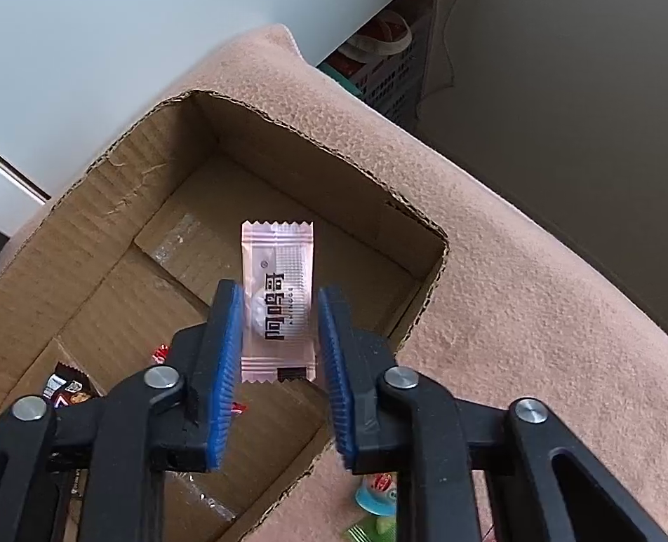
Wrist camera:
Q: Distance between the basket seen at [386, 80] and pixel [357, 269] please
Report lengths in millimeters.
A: 557 millimeters
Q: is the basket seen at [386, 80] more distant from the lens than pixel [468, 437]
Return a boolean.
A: True
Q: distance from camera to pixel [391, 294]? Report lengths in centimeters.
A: 22.8 centimeters
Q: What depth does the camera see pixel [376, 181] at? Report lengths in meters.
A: 0.183 meters
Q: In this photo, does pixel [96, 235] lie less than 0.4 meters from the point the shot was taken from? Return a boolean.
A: True
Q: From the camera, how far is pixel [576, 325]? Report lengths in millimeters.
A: 220 millimeters
